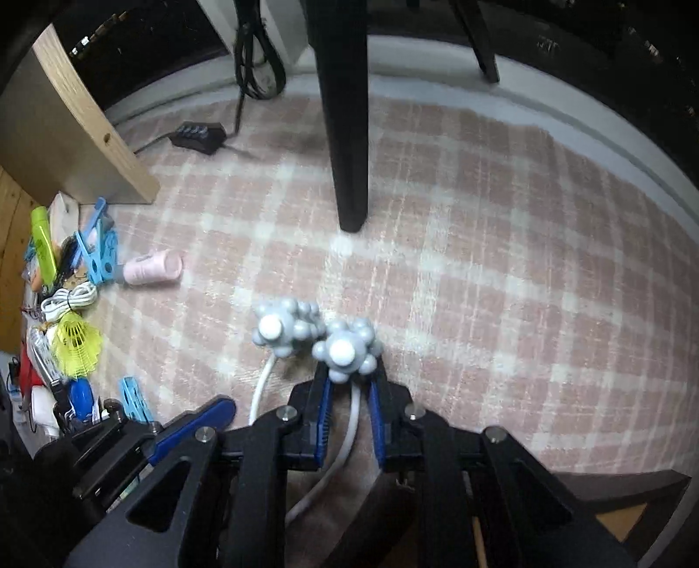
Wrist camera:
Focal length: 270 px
which of pixel (552,261) and pixel (293,76) does the camera see from farther away
A. pixel (552,261)
B. pixel (293,76)
Answer: B. pixel (293,76)
between pixel (203,402) and pixel (170,195) which is further from camera
A. pixel (170,195)
B. pixel (203,402)
Answer: A. pixel (170,195)
How far into the scene is pixel (274,176), counting from the camera?
A. 14.9 cm
B. 8.0 cm
Answer: A. 14.9 cm
